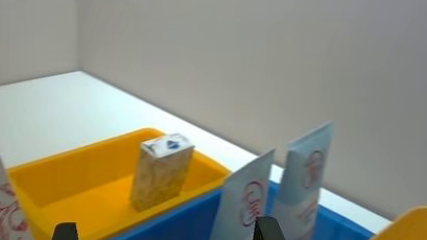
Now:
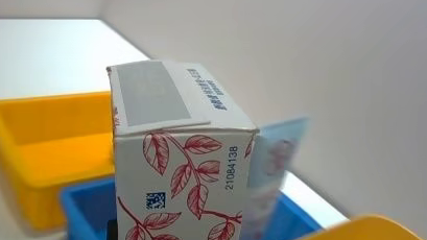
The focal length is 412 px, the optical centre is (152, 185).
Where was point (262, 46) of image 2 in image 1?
[254, 66]
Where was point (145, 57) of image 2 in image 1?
[140, 101]
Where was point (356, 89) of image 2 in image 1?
[359, 88]
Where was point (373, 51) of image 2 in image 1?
[369, 49]
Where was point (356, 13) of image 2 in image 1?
[343, 17]
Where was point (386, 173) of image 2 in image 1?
[409, 164]
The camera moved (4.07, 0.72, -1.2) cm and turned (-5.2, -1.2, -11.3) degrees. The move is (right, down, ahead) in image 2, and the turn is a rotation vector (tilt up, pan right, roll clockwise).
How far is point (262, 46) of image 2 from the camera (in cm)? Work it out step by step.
Match in image 1: (254, 66)
Lens distortion: small
With the camera's turn undone = (254, 66) rotated by (5.2, 1.2, 11.3) degrees = (292, 48)
Disparity in x = 292 - 262 = 30 px
Pixels from centre = 292 - 152 = 140 px
Depth = (focal length * move right - pixels from centre * move ahead) / disparity = (412 * 4.07 - 140 * (-1.2)) / 30 = (1676.84 - (-168)) / 30 = 1844.84 / 30 = 61.5 cm
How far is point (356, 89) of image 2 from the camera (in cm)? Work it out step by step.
Match in image 1: (359, 88)
Lens distortion: small
With the camera's turn undone = (359, 88) rotated by (5.2, 1.2, 11.3) degrees = (394, 92)
Disparity in x = 394 - 356 = 38 px
Pixels from centre = 394 - 152 = 242 px
Depth = (focal length * move right - pixels from centre * move ahead) / disparity = (412 * 4.07 - 242 * (-1.2)) / 38 = (1676.84 - (-290.4)) / 38 = 1967.24 / 38 = 51.8 cm
